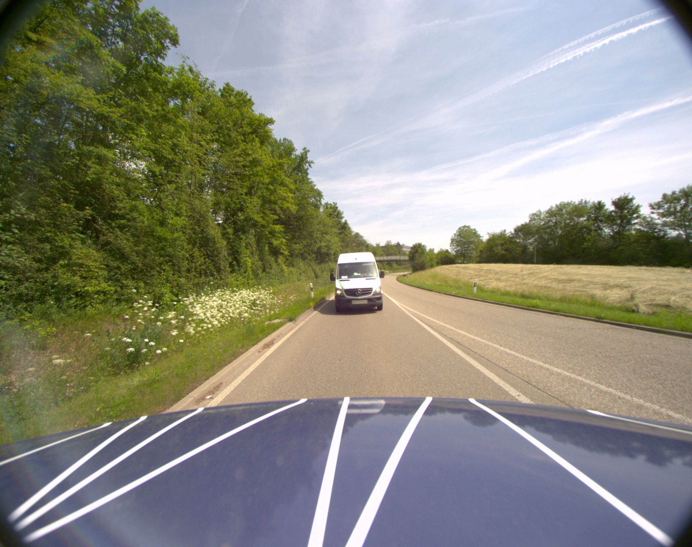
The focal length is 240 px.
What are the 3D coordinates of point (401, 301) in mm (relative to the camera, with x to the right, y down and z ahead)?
(3033, 1444, 13655)

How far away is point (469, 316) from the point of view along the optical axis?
29.7 feet

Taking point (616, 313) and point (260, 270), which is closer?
point (616, 313)

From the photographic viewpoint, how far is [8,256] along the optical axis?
4764 millimetres

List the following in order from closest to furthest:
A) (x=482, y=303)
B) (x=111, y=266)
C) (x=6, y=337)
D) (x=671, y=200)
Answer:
1. (x=6, y=337)
2. (x=111, y=266)
3. (x=482, y=303)
4. (x=671, y=200)

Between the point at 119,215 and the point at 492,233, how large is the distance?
84.1 m

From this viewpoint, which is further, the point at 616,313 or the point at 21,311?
the point at 616,313

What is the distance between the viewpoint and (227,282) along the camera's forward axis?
1143 cm

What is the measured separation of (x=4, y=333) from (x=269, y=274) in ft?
41.7

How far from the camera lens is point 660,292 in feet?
33.2

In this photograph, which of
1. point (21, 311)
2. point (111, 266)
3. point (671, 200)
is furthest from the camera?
point (671, 200)

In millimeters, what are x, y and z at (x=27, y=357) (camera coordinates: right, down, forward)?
(-5712, 1449, 4345)

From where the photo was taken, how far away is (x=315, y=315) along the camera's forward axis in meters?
10.4

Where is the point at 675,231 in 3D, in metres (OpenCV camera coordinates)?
(42.48, -5.77, 31.43)

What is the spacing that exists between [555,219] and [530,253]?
9267 millimetres

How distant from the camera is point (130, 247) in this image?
7367mm

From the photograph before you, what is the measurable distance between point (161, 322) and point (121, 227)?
2.92 m

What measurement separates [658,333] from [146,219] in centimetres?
1445

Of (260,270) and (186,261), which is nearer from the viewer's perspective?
(186,261)

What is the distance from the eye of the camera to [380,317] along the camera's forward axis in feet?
30.3

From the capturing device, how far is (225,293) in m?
10.8

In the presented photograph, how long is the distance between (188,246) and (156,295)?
8.47ft

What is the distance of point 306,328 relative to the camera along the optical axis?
7933 mm
